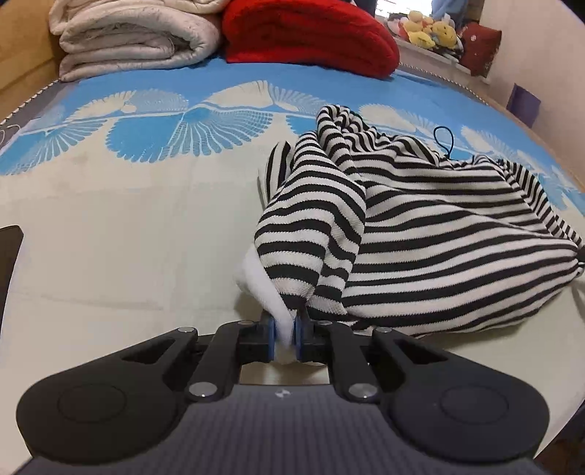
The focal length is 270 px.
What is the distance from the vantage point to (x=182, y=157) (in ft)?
1.026

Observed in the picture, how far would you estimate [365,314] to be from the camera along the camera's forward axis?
6.17 inches

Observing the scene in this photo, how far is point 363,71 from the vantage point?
0.747 metres

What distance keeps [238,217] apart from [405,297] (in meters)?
0.168

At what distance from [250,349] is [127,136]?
0.394 m

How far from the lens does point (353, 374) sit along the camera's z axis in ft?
0.215

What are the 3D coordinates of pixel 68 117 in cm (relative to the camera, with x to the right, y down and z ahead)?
(-45.7, -26.7, 38.5)

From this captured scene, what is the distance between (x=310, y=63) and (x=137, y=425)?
0.927m

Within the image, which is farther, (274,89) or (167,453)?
(274,89)

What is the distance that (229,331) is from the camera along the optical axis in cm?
9.4

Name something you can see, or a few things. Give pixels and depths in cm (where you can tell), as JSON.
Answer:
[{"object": "bed", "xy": [120, 226], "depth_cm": 23.2}, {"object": "small garment", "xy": [420, 234]}]

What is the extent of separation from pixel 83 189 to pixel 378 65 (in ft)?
2.945

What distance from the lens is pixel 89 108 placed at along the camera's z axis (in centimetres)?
41.3

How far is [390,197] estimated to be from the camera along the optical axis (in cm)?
18.7

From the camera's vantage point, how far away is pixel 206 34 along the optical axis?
57.5 centimetres

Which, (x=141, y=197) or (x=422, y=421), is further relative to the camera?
(x=141, y=197)

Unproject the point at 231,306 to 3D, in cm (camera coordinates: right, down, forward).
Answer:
(-4.1, 4.7, 19.9)

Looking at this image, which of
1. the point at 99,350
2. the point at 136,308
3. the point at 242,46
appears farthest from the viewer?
the point at 242,46
